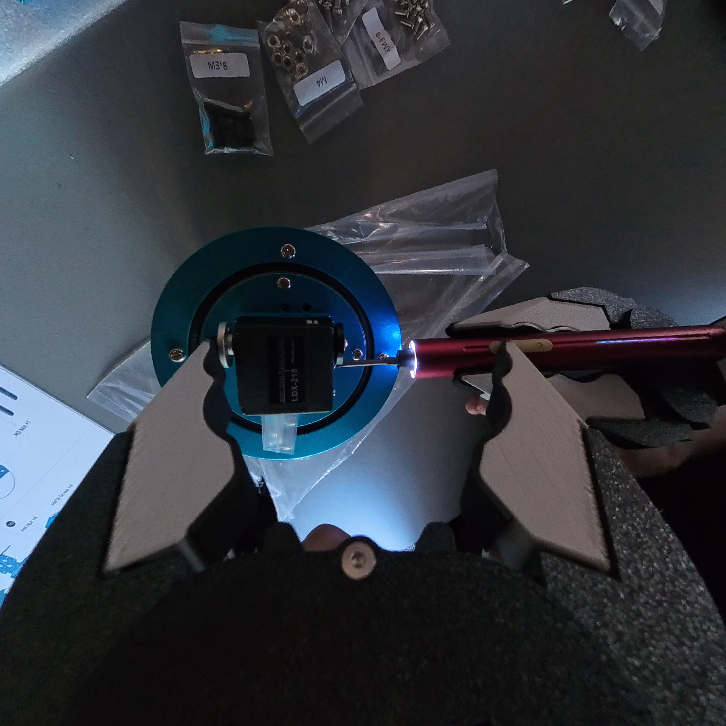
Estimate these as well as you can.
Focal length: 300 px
[INFO] the surface at (442, 80) distance from lens: 19.4 cm.
[INFO] the surface at (161, 311) z distance from camera: 13.6 cm.
[INFO] depth reading for the surface at (330, 298): 14.5 cm.
